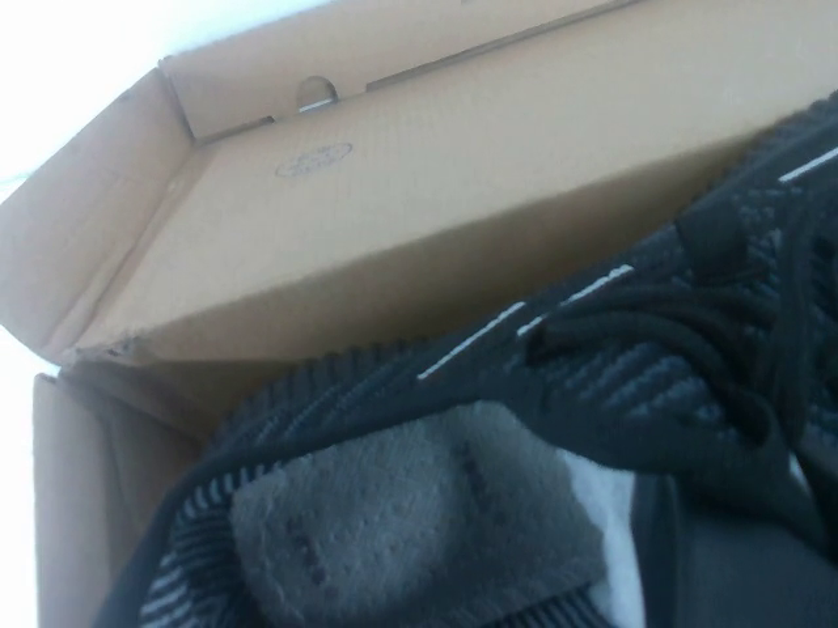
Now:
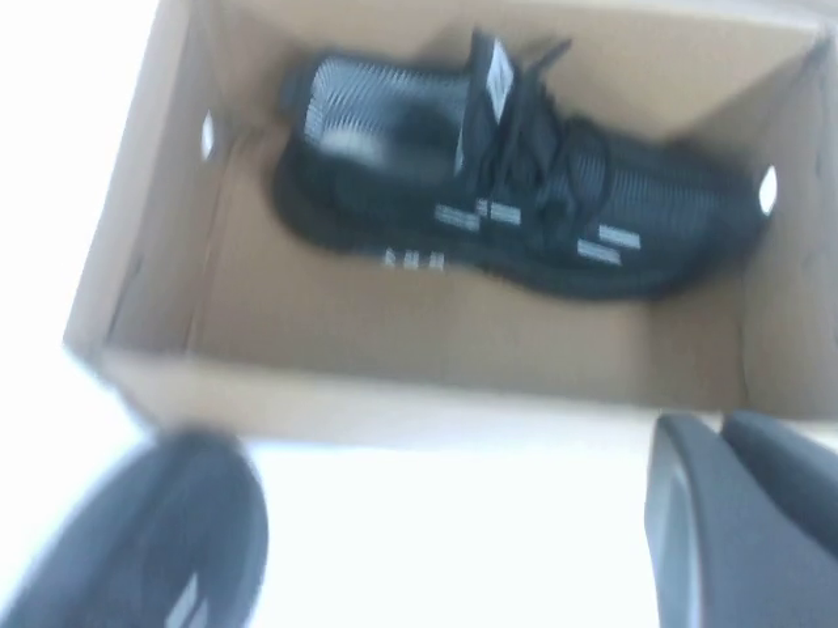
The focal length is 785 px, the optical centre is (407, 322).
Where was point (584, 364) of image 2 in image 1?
out of view
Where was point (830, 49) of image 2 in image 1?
out of view
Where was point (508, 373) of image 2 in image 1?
out of view
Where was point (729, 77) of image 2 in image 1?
out of view
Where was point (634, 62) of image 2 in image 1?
out of view
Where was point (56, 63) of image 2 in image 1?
out of view
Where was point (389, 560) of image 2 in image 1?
out of view
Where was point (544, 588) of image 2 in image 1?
out of view
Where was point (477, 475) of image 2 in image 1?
out of view
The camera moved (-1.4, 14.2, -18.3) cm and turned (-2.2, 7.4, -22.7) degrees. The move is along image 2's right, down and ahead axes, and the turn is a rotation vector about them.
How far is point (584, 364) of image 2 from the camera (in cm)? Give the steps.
Match in image 1: out of view, so can't triangulate
Depth ≈ 43.5 cm
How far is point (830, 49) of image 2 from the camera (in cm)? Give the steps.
Match in image 1: out of view, so can't triangulate
Depth ≈ 38.0 cm
